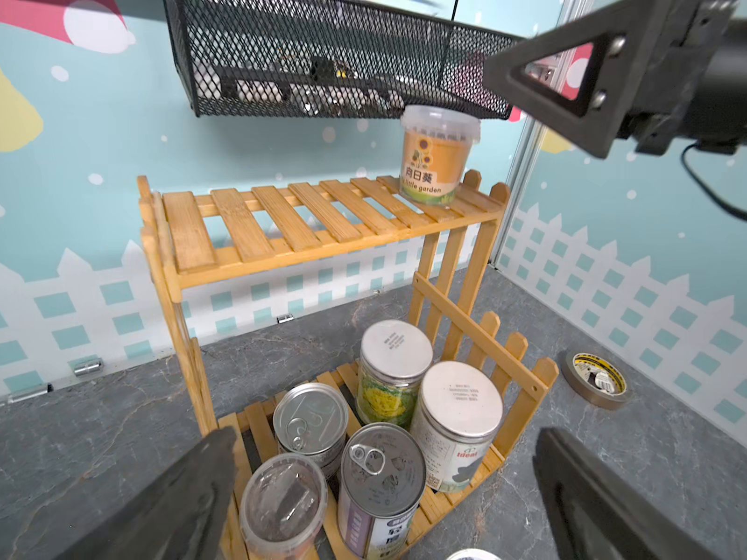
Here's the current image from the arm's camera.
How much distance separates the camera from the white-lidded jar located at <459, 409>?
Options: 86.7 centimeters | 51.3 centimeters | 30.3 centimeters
30.3 centimeters
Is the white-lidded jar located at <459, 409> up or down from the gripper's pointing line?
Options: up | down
down
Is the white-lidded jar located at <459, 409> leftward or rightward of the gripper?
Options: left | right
right
